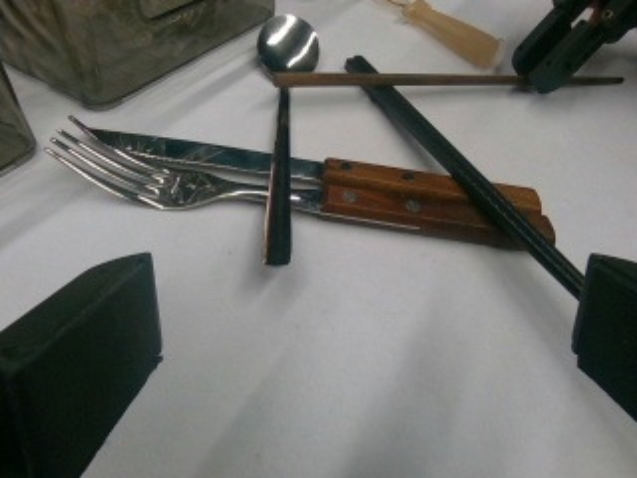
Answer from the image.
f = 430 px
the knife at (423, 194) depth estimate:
18.4 cm
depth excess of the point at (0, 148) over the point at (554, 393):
2.8 cm
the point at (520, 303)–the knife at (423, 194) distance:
5.8 cm
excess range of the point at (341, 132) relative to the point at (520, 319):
6.1 cm
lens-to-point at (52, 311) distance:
6.5 cm
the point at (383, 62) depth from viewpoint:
27.4 cm
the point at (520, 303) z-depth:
16.5 cm
